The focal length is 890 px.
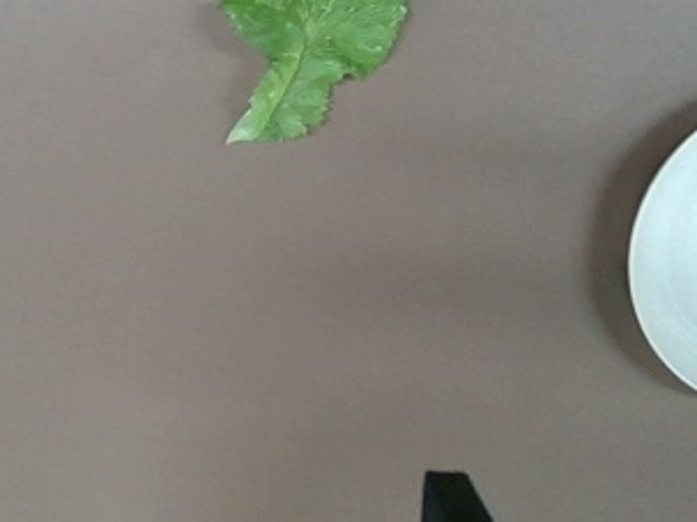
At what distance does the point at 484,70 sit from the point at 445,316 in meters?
0.174

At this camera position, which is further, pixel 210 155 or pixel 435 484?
pixel 210 155

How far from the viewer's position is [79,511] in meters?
0.673

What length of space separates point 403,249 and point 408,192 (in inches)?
1.62

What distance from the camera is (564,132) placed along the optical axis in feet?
2.049

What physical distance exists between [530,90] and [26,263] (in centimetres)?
37.0

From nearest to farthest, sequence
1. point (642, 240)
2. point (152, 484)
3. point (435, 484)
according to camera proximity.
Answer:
1. point (435, 484)
2. point (642, 240)
3. point (152, 484)

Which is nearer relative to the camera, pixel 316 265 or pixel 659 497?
pixel 316 265

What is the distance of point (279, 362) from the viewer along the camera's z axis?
2.143ft

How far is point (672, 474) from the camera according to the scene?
70.2 centimetres

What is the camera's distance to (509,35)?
0.603 m

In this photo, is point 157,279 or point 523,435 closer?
point 157,279

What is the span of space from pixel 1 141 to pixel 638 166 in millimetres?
438

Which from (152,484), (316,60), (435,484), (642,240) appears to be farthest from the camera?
(152,484)

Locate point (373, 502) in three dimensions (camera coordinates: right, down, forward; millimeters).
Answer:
(16, 178, 690)

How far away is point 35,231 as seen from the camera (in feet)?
2.002

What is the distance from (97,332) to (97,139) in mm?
142

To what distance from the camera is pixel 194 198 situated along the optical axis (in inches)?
24.20

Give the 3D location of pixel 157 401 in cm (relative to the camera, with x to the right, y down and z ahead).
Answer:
(-14.1, 10.3, 65.3)

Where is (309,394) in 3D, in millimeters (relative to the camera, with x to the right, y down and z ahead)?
(-31, 96, 662)

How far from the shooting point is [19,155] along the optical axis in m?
0.594

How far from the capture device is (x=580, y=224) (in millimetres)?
643

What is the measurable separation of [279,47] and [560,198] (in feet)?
0.720
